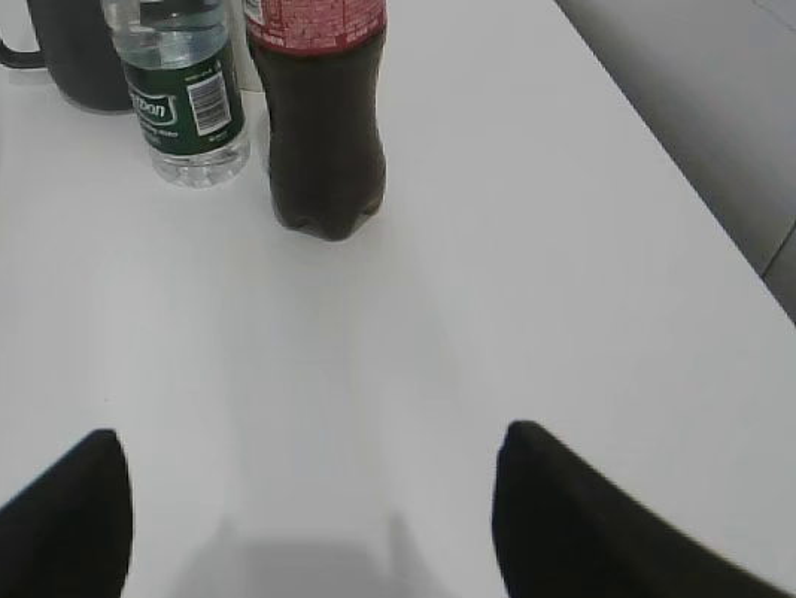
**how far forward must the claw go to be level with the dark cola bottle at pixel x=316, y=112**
21.3 centimetres

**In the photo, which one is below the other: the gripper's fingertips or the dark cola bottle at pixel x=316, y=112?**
the gripper's fingertips

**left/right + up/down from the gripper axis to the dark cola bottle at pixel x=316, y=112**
0.5 centimetres right, 3.0 centimetres up

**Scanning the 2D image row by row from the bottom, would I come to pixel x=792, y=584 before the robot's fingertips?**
yes

